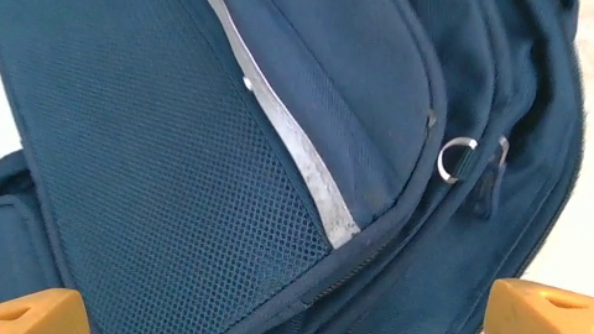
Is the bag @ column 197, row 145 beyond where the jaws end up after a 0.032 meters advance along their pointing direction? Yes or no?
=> Yes
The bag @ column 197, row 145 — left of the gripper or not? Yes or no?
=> Yes
